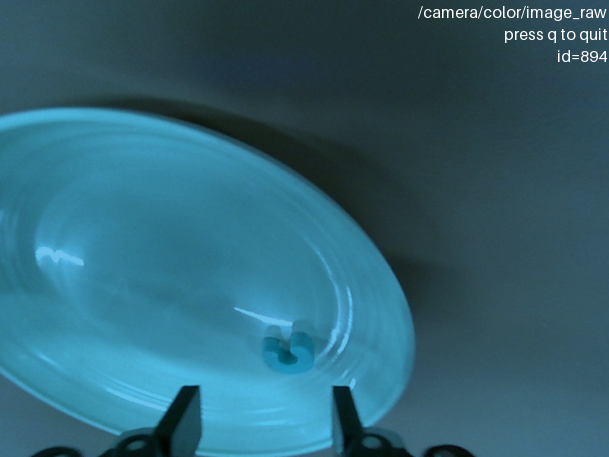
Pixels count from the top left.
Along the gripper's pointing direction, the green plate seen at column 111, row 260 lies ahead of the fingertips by 1.6 centimeters.
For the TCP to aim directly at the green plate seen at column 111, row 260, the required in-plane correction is 6.8 centimeters left and 5.8 centimeters up.
